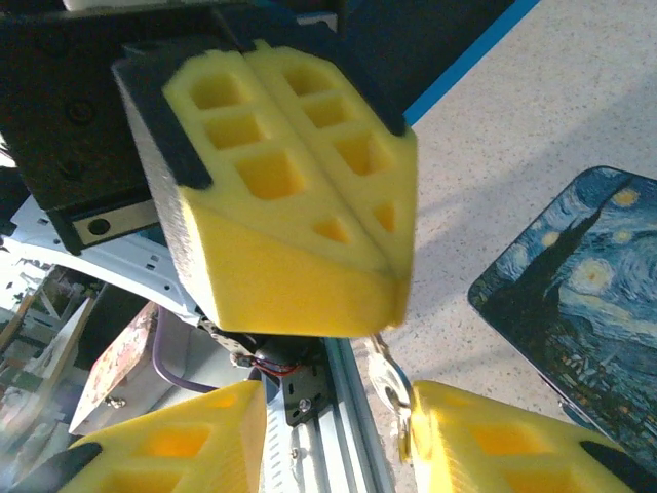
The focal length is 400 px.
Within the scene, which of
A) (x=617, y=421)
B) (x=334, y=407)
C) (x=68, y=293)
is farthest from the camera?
(x=68, y=293)

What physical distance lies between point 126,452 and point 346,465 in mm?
360

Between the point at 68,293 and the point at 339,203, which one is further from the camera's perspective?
the point at 68,293

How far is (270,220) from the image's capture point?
0.066 metres

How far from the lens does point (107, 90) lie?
95 mm

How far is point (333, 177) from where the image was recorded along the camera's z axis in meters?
0.074

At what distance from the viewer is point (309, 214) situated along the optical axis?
6.8cm

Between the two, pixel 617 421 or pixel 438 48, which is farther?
pixel 438 48

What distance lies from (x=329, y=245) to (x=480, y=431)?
44mm

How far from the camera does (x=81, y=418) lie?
0.753m

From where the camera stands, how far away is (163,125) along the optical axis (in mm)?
71

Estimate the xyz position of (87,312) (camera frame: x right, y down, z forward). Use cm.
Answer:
(-147.9, 37.9, 243.3)

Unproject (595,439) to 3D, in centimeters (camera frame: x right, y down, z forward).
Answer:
(4.3, 3.0, 6.4)

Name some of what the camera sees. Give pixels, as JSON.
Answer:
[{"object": "key", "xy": [388, 380]}]

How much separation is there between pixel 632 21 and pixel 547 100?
0.108 meters

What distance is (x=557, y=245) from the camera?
10.10 inches

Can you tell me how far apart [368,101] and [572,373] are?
0.650ft

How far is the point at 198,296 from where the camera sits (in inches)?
3.38
